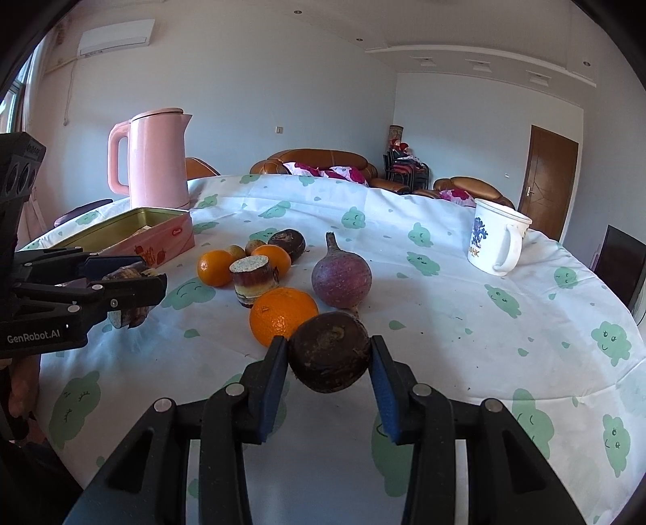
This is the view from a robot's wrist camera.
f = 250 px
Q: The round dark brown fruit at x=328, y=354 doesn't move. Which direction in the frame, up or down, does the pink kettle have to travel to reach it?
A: Down
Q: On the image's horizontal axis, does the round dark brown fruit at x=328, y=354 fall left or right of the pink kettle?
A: Right
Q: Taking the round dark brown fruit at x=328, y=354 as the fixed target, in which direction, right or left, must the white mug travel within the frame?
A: Left
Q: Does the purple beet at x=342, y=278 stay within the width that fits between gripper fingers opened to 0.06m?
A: Yes
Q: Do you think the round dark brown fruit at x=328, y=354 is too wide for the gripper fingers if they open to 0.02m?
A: Yes
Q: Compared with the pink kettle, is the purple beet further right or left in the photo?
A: Right
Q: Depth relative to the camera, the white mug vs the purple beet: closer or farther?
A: Farther
